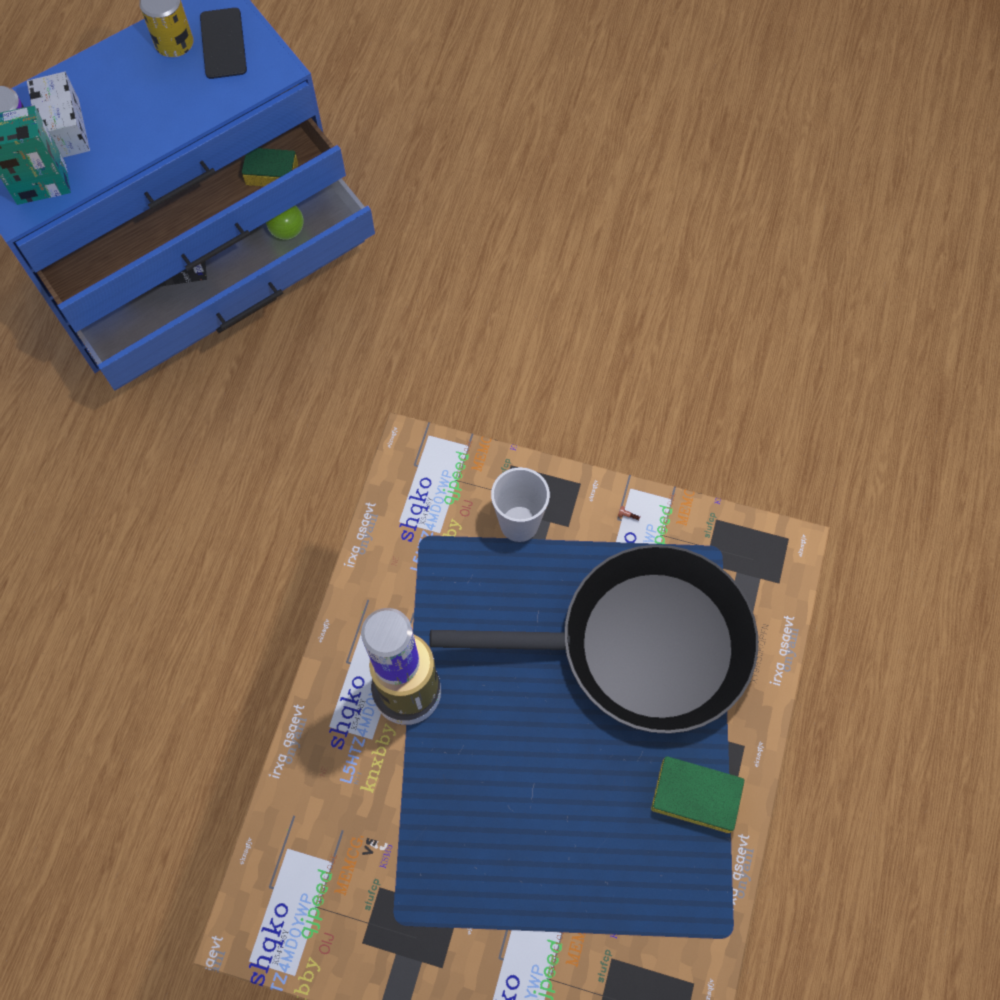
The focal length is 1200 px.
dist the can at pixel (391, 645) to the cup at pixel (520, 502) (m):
0.40
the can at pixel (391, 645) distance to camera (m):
1.24
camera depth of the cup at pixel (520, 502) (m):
1.59
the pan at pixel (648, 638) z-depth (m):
1.53
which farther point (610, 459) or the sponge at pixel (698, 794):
point (610, 459)
